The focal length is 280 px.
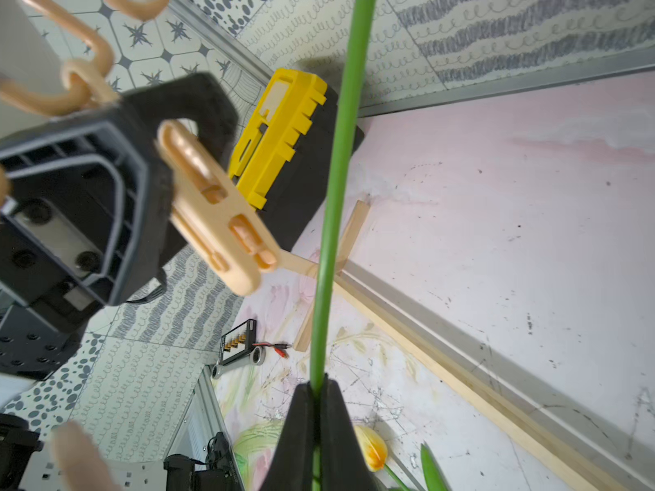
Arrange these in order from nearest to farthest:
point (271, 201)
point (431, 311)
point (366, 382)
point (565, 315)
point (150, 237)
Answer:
point (150, 237)
point (565, 315)
point (431, 311)
point (366, 382)
point (271, 201)

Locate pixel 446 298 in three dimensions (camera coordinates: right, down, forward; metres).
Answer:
(0.145, 0.060, 0.348)

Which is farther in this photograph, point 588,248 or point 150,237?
point 588,248

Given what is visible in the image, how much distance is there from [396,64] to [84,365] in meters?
0.871

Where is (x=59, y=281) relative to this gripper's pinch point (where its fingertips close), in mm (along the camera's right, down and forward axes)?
(-106, -35, 11)

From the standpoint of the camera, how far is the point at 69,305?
0.363ft

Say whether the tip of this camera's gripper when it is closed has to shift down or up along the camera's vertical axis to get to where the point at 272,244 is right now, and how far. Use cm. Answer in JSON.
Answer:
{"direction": "up", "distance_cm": 4.9}

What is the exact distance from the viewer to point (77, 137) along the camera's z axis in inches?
2.62

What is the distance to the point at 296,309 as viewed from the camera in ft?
1.817

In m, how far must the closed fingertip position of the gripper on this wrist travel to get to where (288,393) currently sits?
0.447

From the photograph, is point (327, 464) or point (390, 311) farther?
point (390, 311)

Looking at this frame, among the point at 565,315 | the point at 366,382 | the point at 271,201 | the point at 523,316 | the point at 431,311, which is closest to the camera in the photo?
the point at 565,315

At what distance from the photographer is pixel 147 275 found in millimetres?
103

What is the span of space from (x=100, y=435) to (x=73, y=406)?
0.108 m

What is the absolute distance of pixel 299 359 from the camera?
500 millimetres

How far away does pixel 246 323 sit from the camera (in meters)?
0.642

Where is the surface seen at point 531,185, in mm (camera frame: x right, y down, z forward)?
(227, -63, 321)

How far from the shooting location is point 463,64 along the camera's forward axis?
408 millimetres

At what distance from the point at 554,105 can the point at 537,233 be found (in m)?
0.149

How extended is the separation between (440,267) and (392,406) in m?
0.174

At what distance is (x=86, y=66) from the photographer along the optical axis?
0.070 metres

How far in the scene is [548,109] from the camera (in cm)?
33.3

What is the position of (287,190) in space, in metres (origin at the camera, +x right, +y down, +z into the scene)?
(-0.078, -0.101, 0.532)

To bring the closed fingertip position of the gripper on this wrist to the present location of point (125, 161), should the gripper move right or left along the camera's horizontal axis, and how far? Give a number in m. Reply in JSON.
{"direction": "left", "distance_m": 0.045}

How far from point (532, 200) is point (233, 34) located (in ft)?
2.080

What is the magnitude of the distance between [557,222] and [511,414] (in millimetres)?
180

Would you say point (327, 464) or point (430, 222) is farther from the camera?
point (430, 222)
